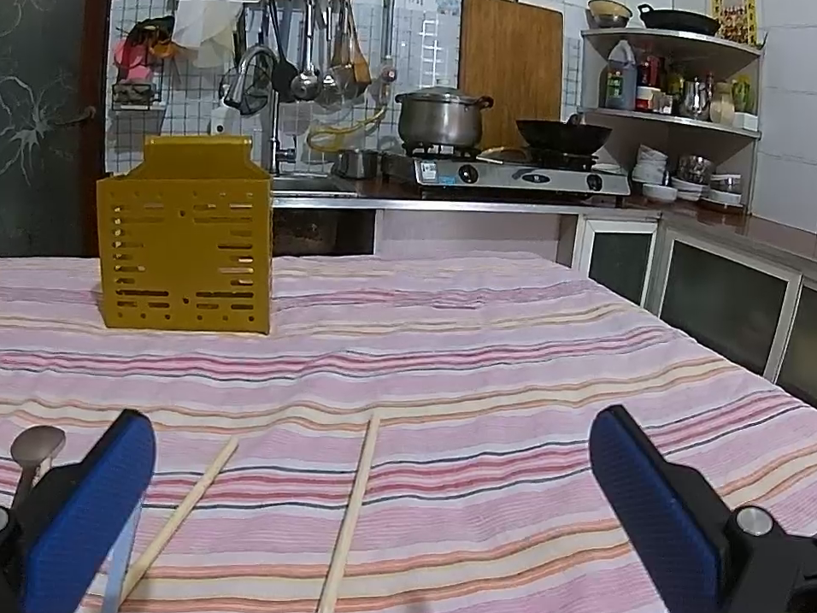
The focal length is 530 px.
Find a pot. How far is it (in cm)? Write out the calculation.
Location: (441, 118)
Opposite edges: (400, 115), (481, 119)
Size in pixels = sqrt((481 - 400)^2 + (119 - 115)^2) = 81 px
Physical size: about 23.0 cm
Depth = focal length * physical size / size in pixels = 530 * 23.0 / 81 = 150.5 cm
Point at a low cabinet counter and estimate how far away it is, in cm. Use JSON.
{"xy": [796, 285], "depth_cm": 95.4}
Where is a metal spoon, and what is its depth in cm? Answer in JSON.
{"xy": [37, 451], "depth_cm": 23.8}
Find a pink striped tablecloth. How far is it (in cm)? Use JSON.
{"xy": [496, 379], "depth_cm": 36.2}
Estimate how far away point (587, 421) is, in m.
0.306
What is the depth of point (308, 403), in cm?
32.7
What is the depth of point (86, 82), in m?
1.534
